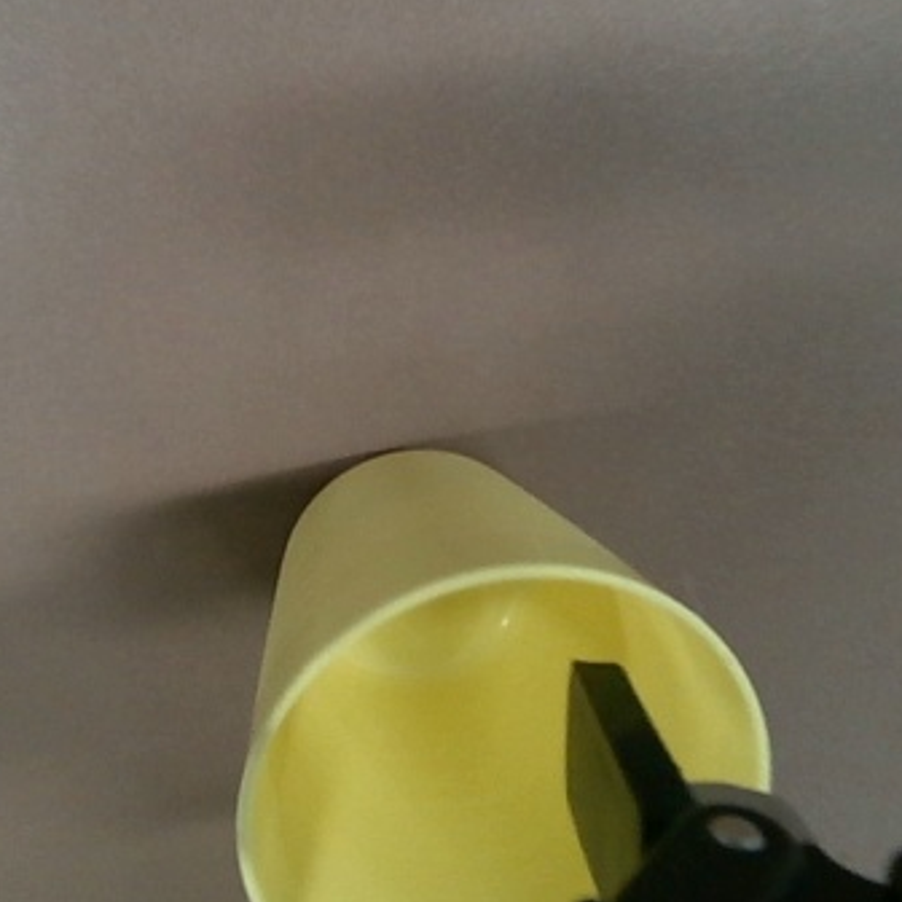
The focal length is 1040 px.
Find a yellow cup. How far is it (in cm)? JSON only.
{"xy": [404, 825], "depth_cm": 17.4}
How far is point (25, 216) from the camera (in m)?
0.200
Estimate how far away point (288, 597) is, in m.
0.177
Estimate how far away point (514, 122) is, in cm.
20.5
